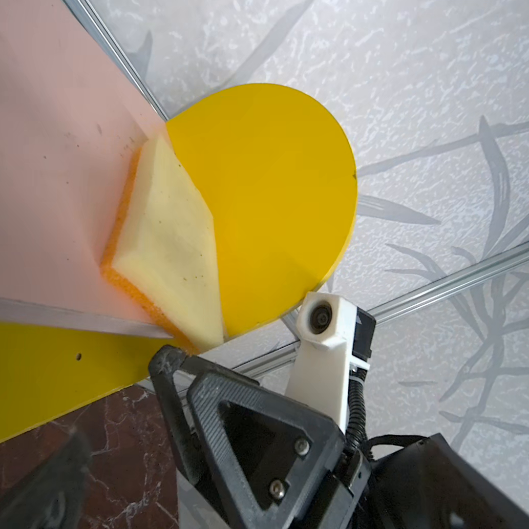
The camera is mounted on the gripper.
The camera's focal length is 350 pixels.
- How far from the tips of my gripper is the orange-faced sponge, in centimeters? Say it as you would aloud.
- ten centimetres
